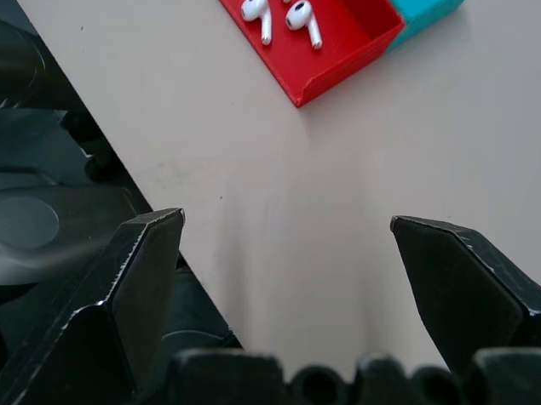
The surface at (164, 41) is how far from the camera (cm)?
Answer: 21.1cm
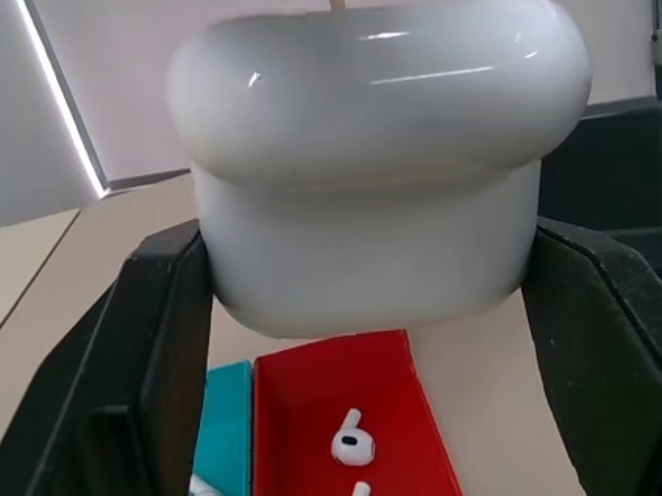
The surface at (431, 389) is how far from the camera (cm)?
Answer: 29.3cm
